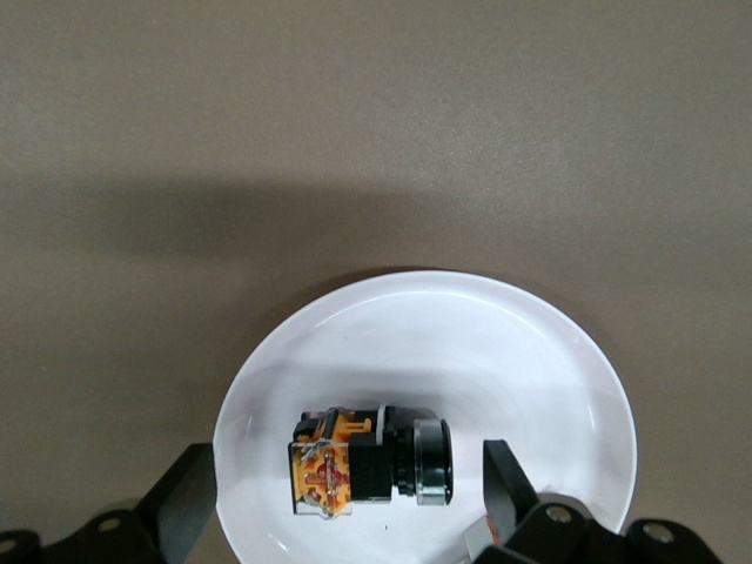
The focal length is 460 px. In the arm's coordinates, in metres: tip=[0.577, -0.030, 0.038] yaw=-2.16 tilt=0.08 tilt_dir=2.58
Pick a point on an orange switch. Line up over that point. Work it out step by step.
Orange switch: at (366, 460)
Going straight down, the gripper lands at: (353, 396)
Error right in the image ≈ 0.006 m
Error up in the image ≈ -0.014 m
Image right, in the arm's axes = (cos(yaw), sin(yaw)) = (cos(-2.16), sin(-2.16)) = (-0.556, -0.831)
Image up, in the arm's axes = (-sin(yaw), cos(yaw)) = (0.831, -0.556)
Move = error right × image right + error up × image up = 0.006 × (-0.556, -0.831) + (-0.014) × (0.831, -0.556) = (-0.015, 0.003) m
New position = tip + move = (0.577, -0.030) + (-0.015, 0.003) = (0.562, -0.027) m
Length of the move = √((-0.015)² + 0.003²) = 0.015 m
Lined up already (within 0.02 m)? 0.015 < 0.02, so yes
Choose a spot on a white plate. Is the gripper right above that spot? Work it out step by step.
White plate: at (471, 341)
Going straight down, the gripper lands at: (353, 396)
Error right in the image ≈ 0.052 m
Error up in the image ≈ 0.026 m
Image right, in the arm's axes = (cos(yaw), sin(yaw)) = (cos(-2.16), sin(-2.16)) = (-0.556, -0.831)
Image up, in the arm's axes = (-sin(yaw), cos(yaw)) = (0.831, -0.556)
Move = error right × image right + error up × image up = 0.052 × (-0.556, -0.831) + 0.026 × (0.831, -0.556) = (-0.007, -0.058) m
New position = tip + move = (0.577, -0.030) + (-0.007, -0.058) = (0.570, -0.088) m
Length of the move = √((-0.007)² + (-0.058)²) = 0.058 m
Lined up (within 0.02 m)? 0.058 ≥ 0.02, so no
